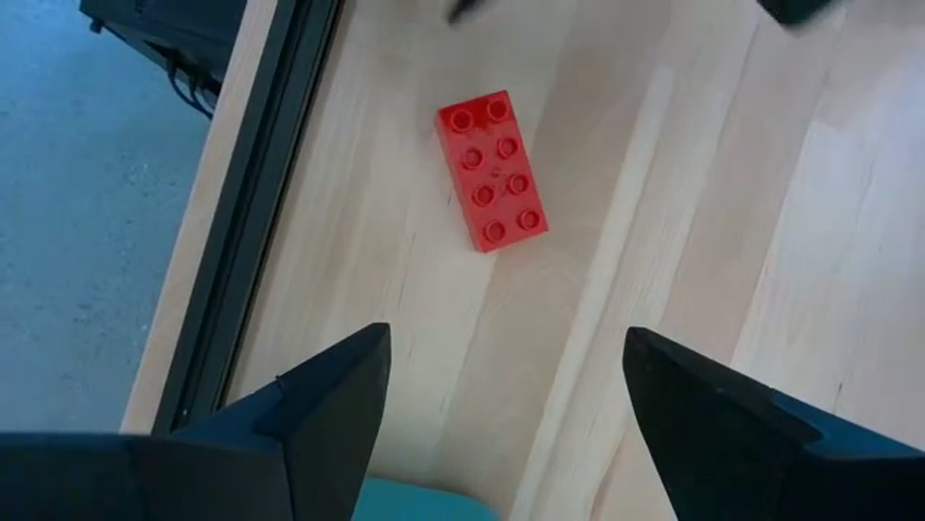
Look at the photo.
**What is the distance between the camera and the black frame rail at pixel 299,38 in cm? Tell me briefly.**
19.1 cm from the camera.

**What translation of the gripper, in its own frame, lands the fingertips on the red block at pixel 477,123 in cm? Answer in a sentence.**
The fingertips need to go 0.6 cm to the left, 4.4 cm up and 11.7 cm forward.

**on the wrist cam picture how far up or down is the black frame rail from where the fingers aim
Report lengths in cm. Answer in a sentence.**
It's 7.8 cm up.

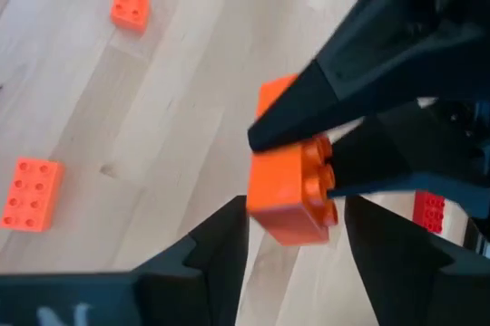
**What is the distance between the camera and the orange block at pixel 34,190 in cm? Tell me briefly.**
26.4 cm from the camera.

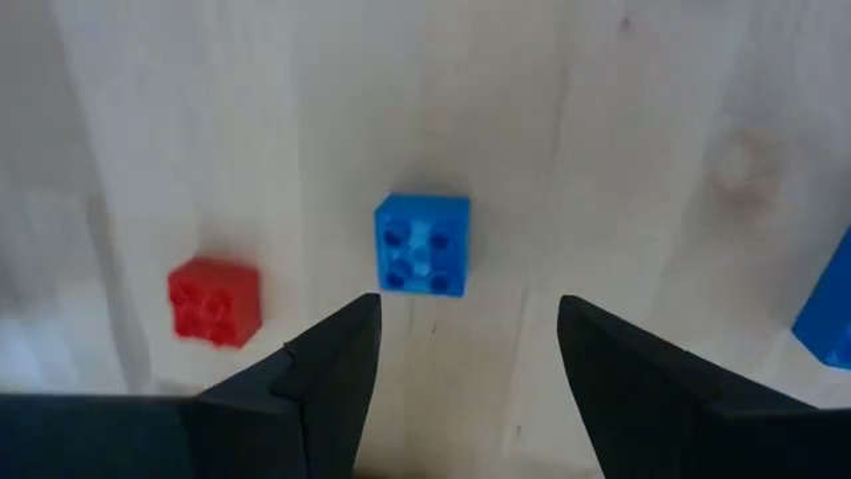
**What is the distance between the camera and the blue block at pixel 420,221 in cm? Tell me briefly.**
14.5 cm from the camera.

